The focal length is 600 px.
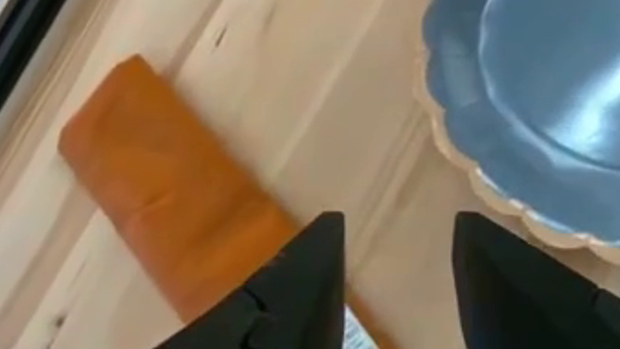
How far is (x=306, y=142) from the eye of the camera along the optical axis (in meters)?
0.344

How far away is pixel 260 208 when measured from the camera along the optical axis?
33.5cm

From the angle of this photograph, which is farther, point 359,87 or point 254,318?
point 359,87

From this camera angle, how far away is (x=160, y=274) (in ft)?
1.111

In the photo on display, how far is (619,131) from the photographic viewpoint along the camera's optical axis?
29.8cm

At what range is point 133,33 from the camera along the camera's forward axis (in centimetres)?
37.6

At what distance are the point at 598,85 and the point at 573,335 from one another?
0.278 m

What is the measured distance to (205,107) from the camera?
36.2 centimetres

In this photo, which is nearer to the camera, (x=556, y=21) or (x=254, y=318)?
(x=254, y=318)

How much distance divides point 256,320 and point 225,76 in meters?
0.305

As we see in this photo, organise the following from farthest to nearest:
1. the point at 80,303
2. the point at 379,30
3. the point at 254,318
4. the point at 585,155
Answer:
the point at 80,303 > the point at 379,30 > the point at 585,155 > the point at 254,318

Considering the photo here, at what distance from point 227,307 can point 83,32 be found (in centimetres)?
35.7

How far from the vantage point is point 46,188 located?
385 mm

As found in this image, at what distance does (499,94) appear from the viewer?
1.032ft

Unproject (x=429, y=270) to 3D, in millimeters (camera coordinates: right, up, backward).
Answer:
(65, -52, -322)

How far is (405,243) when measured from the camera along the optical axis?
32.6 cm

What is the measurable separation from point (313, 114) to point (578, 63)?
0.486 feet

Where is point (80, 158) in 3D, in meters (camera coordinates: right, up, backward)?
(-0.133, 0.010, -0.357)

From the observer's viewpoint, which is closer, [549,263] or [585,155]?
[549,263]

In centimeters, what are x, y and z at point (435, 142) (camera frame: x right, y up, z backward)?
(6.9, 1.8, -32.4)

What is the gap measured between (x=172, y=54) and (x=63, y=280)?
153 millimetres

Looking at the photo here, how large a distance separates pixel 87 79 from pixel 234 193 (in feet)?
0.424

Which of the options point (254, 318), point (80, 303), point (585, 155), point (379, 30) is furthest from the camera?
point (80, 303)
